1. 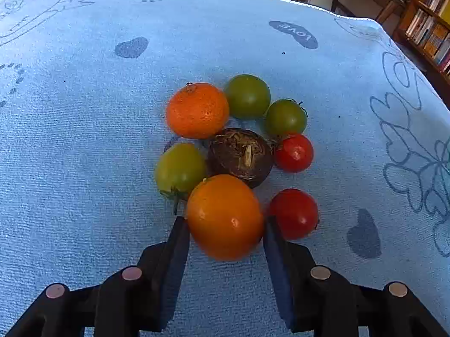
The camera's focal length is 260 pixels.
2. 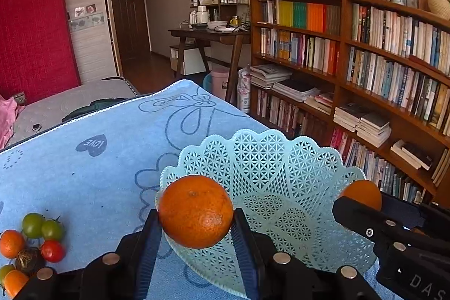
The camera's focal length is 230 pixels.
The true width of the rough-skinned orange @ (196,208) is 37 mm.
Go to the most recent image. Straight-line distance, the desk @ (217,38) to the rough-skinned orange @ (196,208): 1818 mm.
